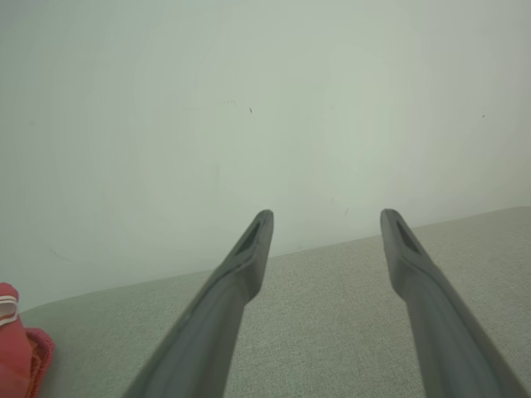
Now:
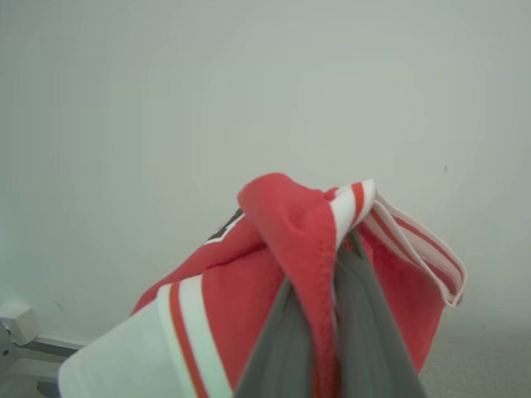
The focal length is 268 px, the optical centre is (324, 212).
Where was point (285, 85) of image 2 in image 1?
[73, 36]
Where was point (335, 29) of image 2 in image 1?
out of view
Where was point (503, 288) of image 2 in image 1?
[344, 192]
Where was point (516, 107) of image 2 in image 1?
[300, 28]
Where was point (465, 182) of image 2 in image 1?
[280, 104]
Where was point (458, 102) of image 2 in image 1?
[249, 30]
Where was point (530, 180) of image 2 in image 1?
[333, 92]
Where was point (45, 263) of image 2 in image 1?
out of view
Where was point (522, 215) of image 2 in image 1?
[337, 124]
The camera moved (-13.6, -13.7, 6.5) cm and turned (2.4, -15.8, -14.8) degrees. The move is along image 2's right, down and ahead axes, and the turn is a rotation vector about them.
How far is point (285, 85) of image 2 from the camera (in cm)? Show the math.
In image 1: (73, 36)
Lens distortion: too large to triangulate
Depth by eye ≈ 44.3 cm
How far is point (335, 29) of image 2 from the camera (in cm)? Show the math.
In image 1: out of view, so can't triangulate
Depth by eye ≈ 41.5 cm
